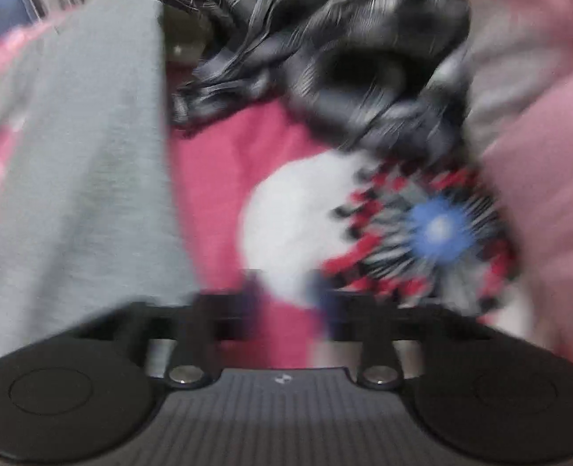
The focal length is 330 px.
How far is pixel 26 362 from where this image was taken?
0.175 ft

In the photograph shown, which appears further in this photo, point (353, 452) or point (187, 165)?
point (187, 165)

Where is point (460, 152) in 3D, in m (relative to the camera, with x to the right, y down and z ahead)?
(0.096, -0.044, 0.161)

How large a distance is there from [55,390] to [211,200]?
5.35 inches

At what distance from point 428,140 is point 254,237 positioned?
0.344 ft

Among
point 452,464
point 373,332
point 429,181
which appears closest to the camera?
point 452,464

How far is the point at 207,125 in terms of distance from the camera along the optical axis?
0.695 feet

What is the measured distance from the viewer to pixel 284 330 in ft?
0.451

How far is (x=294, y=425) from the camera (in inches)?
2.01

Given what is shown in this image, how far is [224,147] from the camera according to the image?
19.7 cm

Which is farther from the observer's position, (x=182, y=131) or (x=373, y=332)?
(x=182, y=131)

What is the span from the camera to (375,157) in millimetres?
173

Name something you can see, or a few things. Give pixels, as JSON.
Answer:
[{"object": "puffy pink quilt", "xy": [552, 148]}]

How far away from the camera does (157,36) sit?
234 mm

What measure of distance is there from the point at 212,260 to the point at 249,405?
4.16 inches

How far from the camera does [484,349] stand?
0.064 metres

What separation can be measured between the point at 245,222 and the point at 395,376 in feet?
0.391

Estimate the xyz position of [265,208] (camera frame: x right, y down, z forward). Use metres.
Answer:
(-0.011, -0.013, 0.171)
